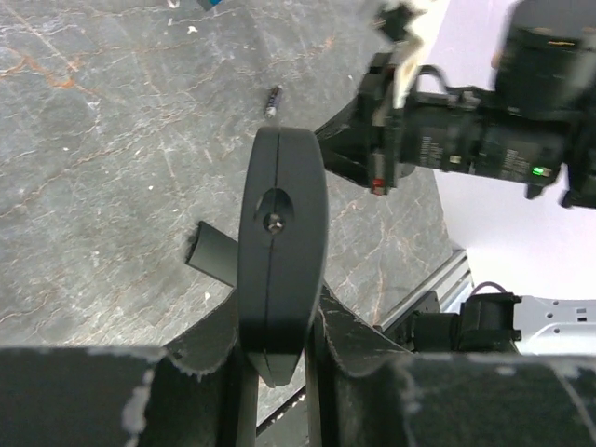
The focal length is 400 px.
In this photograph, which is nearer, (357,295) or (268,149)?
(268,149)

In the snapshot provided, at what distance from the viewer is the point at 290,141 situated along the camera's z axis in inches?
2.72

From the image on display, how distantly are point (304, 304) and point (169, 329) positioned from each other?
0.835 ft

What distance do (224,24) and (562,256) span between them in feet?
2.23

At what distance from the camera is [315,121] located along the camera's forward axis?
18.84 inches

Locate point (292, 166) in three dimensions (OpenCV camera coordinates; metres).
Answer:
(-0.001, -0.010, 0.069)

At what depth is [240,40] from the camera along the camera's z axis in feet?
1.31

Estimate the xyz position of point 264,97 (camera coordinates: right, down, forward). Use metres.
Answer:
(-0.035, -0.131, 0.415)

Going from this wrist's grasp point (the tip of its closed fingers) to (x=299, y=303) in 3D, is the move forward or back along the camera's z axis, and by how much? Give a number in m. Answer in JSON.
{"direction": "back", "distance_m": 0.081}

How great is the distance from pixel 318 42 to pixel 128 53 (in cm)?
28.2

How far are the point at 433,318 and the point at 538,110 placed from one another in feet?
1.21

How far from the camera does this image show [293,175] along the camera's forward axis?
69 millimetres

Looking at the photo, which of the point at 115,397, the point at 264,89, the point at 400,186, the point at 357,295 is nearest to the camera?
the point at 115,397

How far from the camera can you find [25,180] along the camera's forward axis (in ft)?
0.77

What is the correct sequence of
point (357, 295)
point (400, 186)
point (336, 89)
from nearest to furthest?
point (357, 295)
point (336, 89)
point (400, 186)

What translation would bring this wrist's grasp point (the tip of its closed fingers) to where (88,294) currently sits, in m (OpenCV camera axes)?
(-0.129, 0.026, 0.106)

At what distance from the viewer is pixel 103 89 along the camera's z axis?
0.28 meters

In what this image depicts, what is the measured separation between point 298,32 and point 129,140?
28.0 cm

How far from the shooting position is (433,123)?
0.949 feet

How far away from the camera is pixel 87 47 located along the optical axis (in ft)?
0.91

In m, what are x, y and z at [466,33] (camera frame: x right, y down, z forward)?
(0.305, -0.346, 0.729)

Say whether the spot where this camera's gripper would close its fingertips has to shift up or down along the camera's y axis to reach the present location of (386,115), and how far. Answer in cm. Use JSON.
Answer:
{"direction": "up", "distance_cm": 9.3}

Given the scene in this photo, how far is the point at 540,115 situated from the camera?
0.25 m

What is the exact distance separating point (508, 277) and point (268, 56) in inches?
24.63

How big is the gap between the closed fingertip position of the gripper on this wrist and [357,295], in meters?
0.36

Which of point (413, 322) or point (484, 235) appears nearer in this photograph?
point (413, 322)

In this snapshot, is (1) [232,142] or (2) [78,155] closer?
(2) [78,155]
